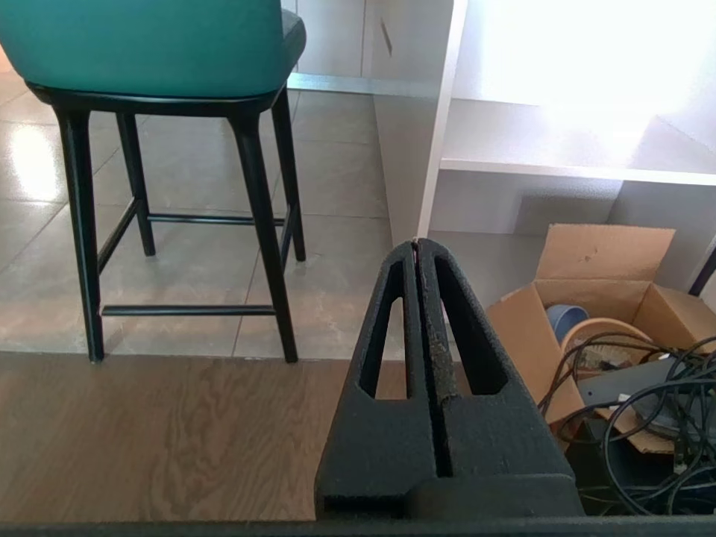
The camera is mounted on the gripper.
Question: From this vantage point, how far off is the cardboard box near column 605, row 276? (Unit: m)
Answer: approximately 0.933 meters

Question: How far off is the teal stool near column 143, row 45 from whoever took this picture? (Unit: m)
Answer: approximately 0.643 meters

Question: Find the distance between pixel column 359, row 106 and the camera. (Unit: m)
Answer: approximately 2.411 meters

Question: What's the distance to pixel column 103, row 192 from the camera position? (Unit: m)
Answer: approximately 1.593 meters

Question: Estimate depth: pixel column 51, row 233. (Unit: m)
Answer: approximately 1.389 meters

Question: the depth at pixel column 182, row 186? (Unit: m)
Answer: approximately 1.661 meters

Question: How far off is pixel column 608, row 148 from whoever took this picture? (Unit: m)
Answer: approximately 0.873 meters

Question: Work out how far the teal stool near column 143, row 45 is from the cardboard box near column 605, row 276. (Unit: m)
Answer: approximately 0.885 meters

